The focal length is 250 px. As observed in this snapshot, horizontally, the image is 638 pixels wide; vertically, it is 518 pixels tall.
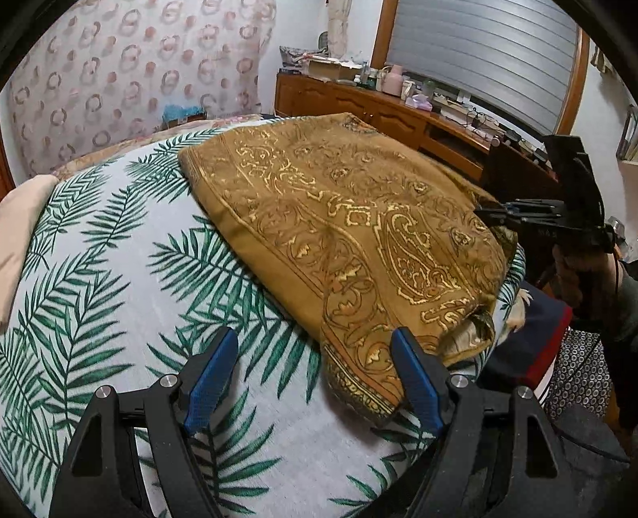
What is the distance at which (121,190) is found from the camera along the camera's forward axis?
21.1 cm

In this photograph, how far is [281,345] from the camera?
13.7 cm

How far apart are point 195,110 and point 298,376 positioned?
2036 mm

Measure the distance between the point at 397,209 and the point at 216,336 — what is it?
128 millimetres

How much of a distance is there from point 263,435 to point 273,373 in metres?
0.04

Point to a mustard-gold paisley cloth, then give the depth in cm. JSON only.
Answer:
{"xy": [340, 223], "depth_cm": 14.5}

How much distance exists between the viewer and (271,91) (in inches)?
74.06

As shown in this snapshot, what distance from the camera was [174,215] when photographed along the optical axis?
0.19m

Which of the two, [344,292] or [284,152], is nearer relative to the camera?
[344,292]

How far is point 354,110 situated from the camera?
140.4 centimetres

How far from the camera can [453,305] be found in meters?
0.12

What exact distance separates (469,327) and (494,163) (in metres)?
0.77

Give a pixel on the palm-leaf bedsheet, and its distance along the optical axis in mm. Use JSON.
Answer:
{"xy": [118, 279], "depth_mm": 138}

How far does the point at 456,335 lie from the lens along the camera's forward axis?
13.2cm

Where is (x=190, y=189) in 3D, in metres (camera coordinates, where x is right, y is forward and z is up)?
(-0.130, 0.223, 0.071)

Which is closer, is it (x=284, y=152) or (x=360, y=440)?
(x=360, y=440)

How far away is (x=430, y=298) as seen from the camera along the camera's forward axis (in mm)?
126

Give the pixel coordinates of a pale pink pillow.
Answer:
[21, 239]

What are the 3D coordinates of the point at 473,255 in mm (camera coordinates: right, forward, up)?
(106, 149, 3)

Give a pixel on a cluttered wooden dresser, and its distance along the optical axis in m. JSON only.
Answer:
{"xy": [361, 106], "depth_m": 1.353}
